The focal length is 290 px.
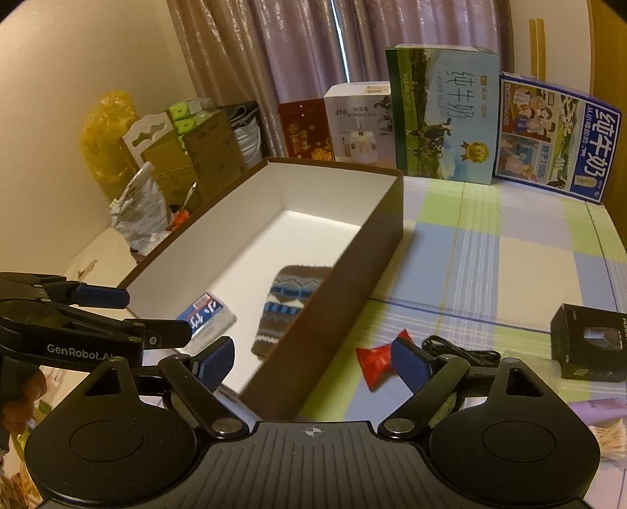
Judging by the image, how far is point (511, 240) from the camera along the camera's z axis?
0.391 meters

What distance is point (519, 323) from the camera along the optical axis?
298mm

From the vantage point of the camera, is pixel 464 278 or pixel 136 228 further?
pixel 136 228

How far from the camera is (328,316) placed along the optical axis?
0.280m

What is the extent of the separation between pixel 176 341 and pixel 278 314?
183 mm

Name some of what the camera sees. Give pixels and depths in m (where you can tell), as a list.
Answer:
- small black box [588,340]
- knitted patterned sock [288,301]: 0.368 m
- red wrapper [376,361]: 0.289 m
- black cable [458,350]
- blue tissue pack [206,315]: 0.364 m

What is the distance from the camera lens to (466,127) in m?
0.435

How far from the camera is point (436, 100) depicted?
1.381 feet

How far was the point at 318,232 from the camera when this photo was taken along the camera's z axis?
19.27 inches

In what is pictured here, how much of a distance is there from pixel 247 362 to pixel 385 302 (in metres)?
0.191

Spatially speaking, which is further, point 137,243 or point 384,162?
point 137,243

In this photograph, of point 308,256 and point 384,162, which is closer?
point 308,256

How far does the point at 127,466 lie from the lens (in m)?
0.038

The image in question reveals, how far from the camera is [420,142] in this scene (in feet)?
1.631

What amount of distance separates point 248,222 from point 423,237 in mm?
290

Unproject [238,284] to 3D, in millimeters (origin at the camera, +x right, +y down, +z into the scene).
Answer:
(-116, 22, 440)

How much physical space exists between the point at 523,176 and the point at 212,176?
1.157 m

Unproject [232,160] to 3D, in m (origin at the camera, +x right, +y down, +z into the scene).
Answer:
(-0.402, -0.539, 1.329)
